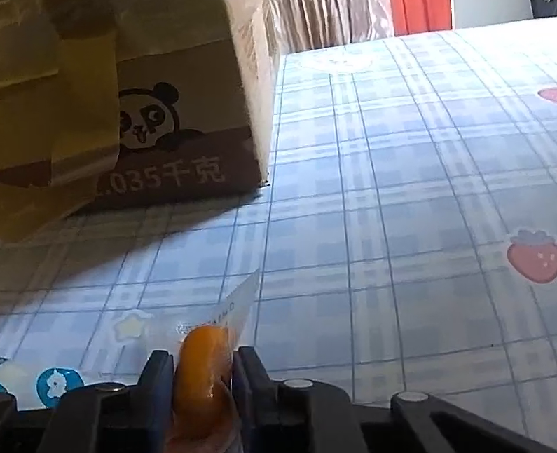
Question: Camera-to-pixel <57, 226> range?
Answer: 27.1 cm.

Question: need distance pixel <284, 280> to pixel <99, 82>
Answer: 11.2 cm.

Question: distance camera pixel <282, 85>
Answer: 37.2 cm.

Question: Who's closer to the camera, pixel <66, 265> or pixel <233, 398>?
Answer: Pixel <233, 398>.

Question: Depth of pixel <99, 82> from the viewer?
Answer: 20.5 cm.

